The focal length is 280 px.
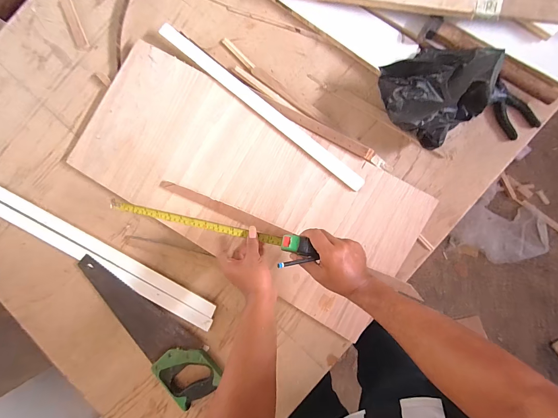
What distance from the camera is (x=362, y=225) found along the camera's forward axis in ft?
2.010

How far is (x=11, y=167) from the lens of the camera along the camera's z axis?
0.739 m

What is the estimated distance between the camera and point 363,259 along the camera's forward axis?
1.548 ft

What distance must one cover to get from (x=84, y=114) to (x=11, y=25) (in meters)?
0.366

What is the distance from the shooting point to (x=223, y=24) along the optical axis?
70.7cm

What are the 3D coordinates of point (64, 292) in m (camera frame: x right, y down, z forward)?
(-0.504, 0.196, 0.660)

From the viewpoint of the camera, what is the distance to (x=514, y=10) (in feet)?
1.896

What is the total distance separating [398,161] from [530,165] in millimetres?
1114

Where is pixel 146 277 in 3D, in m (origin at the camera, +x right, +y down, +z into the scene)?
(-0.314, 0.163, 0.664)

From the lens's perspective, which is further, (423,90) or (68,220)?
(68,220)

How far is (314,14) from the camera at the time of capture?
66.9 cm

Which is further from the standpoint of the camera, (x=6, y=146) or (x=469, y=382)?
(x=6, y=146)

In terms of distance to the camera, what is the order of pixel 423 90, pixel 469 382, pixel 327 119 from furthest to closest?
1. pixel 327 119
2. pixel 423 90
3. pixel 469 382

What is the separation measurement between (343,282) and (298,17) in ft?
2.046

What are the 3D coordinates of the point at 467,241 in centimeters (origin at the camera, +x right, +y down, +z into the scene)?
(85.2, 14.8, 127.0)

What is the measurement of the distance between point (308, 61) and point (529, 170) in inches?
49.70

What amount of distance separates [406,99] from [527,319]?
132.3 cm

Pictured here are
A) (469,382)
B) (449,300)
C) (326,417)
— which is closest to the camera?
(469,382)

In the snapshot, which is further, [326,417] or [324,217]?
[326,417]

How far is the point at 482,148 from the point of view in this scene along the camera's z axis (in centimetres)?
61.4

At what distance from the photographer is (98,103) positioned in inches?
27.98

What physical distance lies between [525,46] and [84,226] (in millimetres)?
1086

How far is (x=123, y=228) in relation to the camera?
2.246 ft
